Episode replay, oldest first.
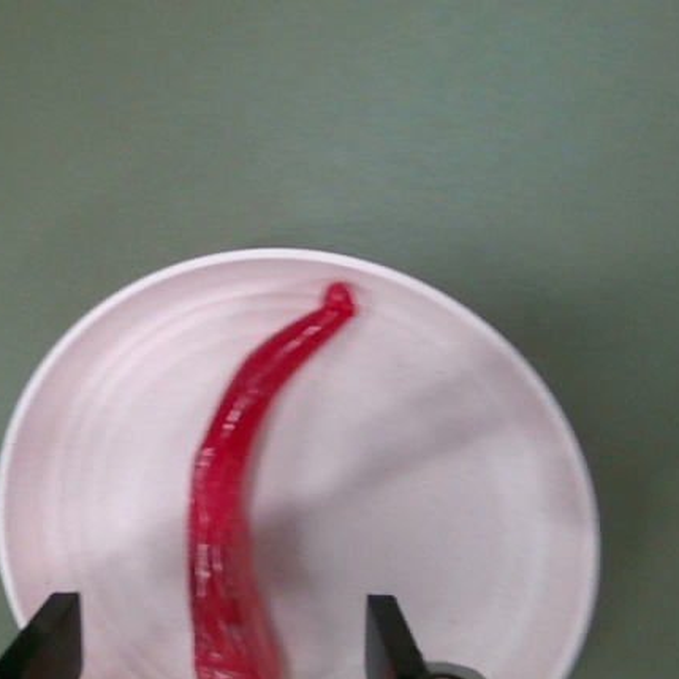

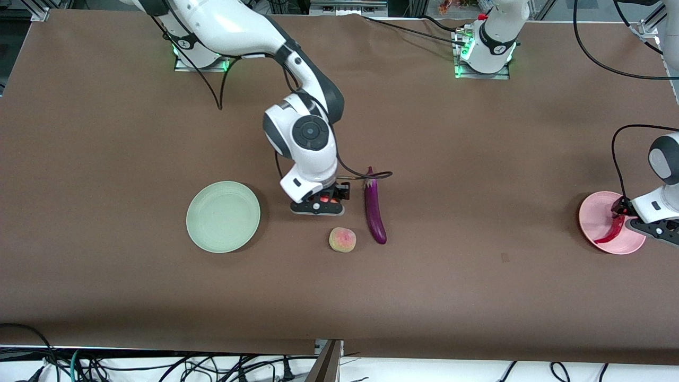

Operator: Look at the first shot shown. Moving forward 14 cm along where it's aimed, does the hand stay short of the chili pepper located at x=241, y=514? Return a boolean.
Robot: False
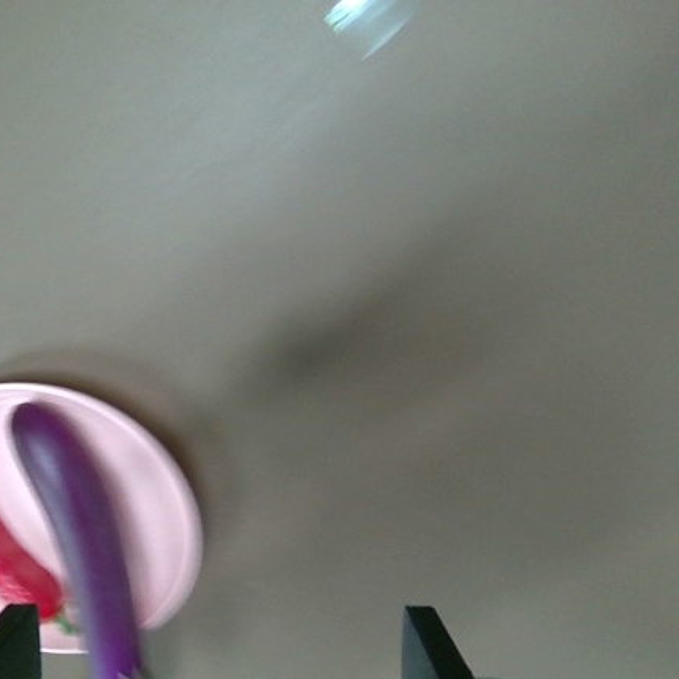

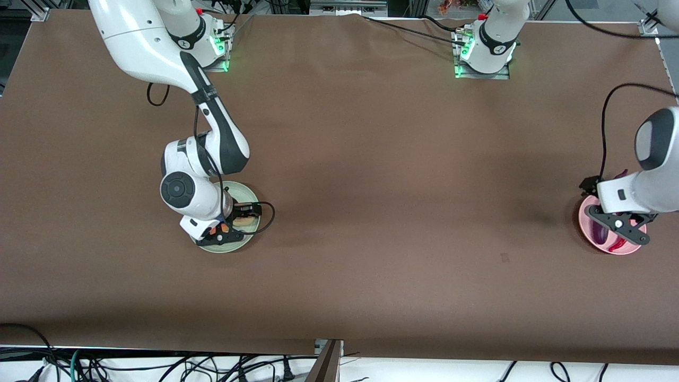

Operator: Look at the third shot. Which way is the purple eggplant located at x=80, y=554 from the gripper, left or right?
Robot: left
